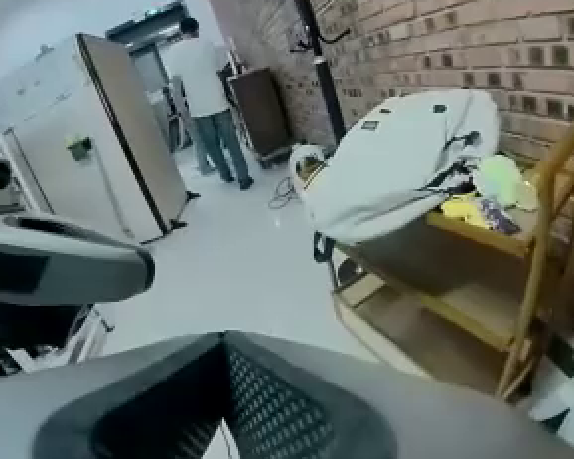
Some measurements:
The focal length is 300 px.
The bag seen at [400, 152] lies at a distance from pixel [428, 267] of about one foot.
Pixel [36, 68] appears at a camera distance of five feet.
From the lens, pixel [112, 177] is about seven feet away.
